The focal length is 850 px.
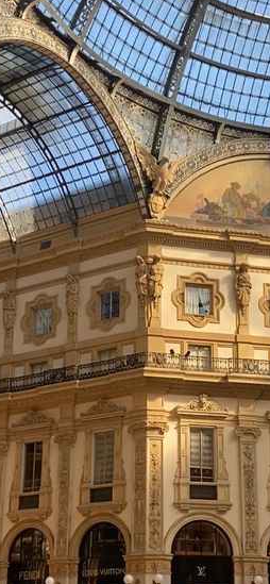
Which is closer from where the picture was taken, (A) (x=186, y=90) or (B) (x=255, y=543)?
(B) (x=255, y=543)

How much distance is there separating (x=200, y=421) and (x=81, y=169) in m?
12.6

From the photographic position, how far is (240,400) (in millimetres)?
33017

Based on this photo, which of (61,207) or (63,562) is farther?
(61,207)

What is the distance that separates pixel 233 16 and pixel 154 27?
3780mm

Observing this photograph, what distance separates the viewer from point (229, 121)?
3845 centimetres

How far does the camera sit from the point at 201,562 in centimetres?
3058

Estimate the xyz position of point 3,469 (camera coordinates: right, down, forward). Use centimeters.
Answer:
(-543, 733, 3470)

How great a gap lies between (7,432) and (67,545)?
5.72m

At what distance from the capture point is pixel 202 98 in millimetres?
38383

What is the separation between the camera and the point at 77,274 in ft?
121

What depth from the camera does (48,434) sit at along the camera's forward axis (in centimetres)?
3435

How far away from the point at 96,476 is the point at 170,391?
173 inches

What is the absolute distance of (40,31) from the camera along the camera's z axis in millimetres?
33575

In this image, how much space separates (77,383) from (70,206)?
8677mm

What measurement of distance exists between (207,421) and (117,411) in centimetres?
355

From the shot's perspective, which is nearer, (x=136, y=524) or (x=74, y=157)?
(x=136, y=524)

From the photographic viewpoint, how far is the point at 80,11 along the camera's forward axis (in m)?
35.0

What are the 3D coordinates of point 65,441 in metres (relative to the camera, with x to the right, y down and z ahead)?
(-2.80, 6.01, 33.71)

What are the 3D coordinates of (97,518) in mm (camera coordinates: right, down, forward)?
(-1451, 8647, 31854)

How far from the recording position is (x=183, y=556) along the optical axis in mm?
30557
